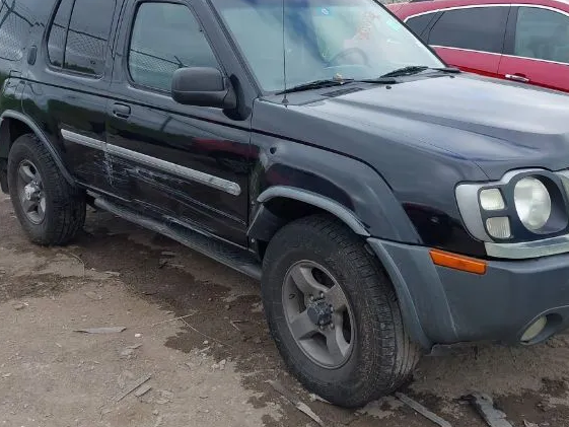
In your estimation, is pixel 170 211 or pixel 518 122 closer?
pixel 518 122

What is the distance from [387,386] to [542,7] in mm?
4250

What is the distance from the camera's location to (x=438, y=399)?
345 centimetres

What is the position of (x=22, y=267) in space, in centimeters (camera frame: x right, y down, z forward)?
(-186, 38, 520)

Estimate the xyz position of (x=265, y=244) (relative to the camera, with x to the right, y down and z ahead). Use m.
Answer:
(-0.10, 0.16, 3.74)

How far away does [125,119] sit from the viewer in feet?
14.0

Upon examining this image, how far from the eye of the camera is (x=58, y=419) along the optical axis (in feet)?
11.0

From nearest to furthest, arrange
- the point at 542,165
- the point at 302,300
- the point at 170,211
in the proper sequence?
the point at 542,165 → the point at 302,300 → the point at 170,211

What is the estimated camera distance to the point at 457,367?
371cm

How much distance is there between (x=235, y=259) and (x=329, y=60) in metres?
1.18

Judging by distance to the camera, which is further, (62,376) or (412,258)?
(62,376)

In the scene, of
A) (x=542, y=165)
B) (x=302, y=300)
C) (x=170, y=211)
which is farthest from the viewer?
(x=170, y=211)

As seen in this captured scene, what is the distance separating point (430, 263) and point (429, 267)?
0.06 ft

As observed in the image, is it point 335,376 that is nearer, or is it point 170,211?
point 335,376

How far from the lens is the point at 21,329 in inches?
168

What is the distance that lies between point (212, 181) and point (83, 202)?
1.83 meters

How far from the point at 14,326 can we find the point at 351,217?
7.73ft

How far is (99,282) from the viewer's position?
4909mm

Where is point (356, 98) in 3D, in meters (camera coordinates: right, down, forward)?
(0.34, -0.55, 3.47)

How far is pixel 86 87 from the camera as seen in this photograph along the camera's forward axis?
180 inches

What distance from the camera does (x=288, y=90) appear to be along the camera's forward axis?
3.60 metres

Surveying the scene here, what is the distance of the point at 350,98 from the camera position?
347cm

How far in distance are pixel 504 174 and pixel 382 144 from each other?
0.50m
